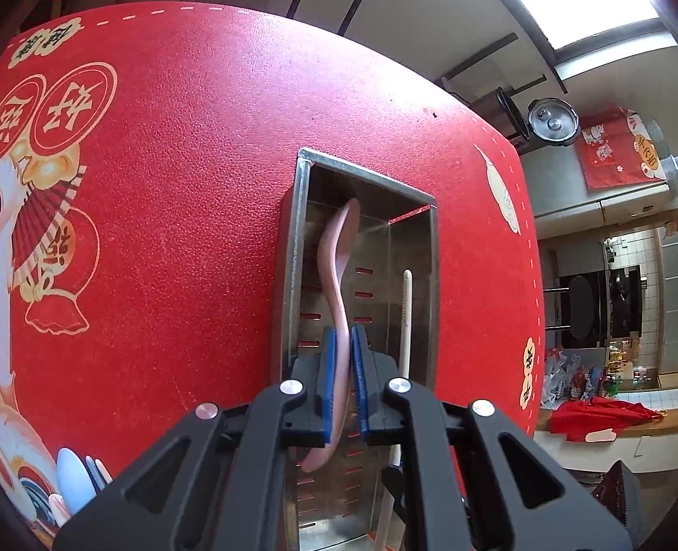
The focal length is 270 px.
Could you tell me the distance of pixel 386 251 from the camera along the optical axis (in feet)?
0.628

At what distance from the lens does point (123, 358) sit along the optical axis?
0.329 feet

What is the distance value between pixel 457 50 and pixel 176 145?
1235 millimetres

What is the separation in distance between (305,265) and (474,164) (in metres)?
0.263

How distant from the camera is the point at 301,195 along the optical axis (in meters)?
0.117

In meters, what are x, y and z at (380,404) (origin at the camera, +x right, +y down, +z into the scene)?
(0.013, 0.040, 0.076)

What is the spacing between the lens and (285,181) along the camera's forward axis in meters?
0.159

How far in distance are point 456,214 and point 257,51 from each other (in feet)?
0.777

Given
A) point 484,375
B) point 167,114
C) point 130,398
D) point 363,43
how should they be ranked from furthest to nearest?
point 363,43, point 484,375, point 167,114, point 130,398

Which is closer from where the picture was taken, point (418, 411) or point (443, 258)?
point (418, 411)

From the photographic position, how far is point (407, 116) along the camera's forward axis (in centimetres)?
22.9

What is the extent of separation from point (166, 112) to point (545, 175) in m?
1.807

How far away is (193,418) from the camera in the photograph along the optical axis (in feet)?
0.202

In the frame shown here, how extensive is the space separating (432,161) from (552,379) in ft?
8.691

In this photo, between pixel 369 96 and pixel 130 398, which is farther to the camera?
pixel 369 96

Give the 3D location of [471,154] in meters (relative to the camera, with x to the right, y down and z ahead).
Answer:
(0.167, -0.152, 0.286)

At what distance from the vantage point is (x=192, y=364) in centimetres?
12.0

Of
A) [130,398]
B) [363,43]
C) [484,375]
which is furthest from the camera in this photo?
[363,43]

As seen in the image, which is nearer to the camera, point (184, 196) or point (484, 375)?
point (184, 196)

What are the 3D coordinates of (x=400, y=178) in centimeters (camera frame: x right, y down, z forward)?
(5.1, -8.1, 21.1)

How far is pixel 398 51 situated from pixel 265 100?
1.096 m

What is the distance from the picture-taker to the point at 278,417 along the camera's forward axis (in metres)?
0.066

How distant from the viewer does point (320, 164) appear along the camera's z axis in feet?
0.406
